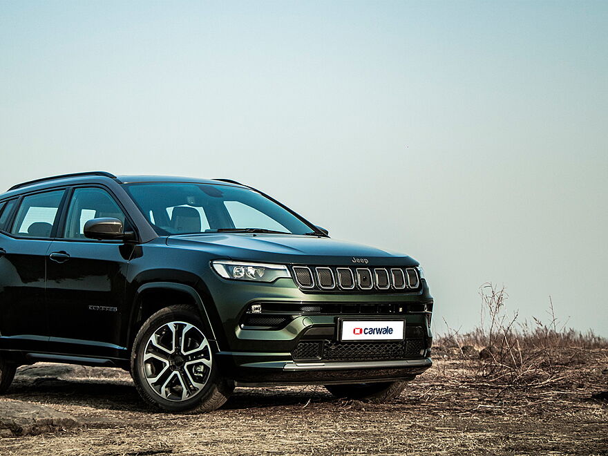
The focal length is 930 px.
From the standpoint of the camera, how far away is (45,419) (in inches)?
242

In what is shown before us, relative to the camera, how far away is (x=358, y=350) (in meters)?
6.81

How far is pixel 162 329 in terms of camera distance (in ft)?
22.6

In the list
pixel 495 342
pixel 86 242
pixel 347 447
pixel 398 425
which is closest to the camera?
pixel 347 447

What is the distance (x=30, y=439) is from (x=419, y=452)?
7.93 feet

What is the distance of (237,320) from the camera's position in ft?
21.4

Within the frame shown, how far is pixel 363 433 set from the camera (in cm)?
587

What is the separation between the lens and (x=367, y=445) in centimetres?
536

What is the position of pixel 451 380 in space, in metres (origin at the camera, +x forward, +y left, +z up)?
(9.65, -1.53, -1.58)

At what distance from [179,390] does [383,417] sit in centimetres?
150

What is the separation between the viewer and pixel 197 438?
5630 mm

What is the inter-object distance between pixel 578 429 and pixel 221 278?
2.64 meters

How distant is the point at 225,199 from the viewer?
326 inches

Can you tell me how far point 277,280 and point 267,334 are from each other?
0.39 m

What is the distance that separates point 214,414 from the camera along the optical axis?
6.76m

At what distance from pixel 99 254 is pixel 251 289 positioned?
1.63m

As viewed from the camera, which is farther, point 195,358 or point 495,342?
point 495,342

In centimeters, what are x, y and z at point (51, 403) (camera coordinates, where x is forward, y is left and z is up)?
(793, 217, -150)

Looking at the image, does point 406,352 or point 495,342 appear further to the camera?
point 495,342

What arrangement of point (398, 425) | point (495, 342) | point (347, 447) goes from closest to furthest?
point (347, 447), point (398, 425), point (495, 342)

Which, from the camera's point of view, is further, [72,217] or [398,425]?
[72,217]

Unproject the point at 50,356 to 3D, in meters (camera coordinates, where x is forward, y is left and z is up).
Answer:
(7.93, 2.18, -1.10)

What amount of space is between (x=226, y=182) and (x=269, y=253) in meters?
2.33
